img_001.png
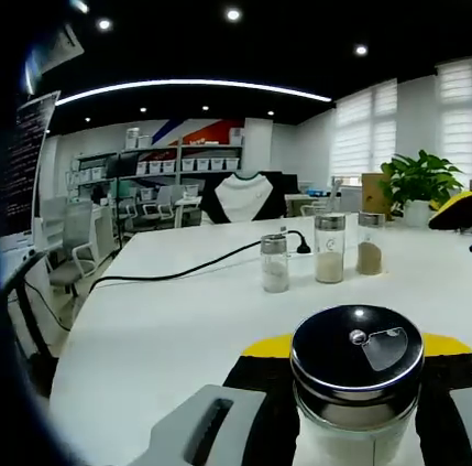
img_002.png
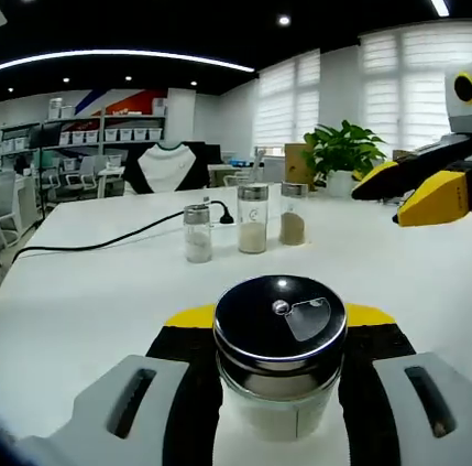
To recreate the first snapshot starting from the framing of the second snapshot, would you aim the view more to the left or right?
left

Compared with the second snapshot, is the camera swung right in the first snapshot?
no

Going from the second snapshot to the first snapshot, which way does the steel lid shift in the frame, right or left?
right

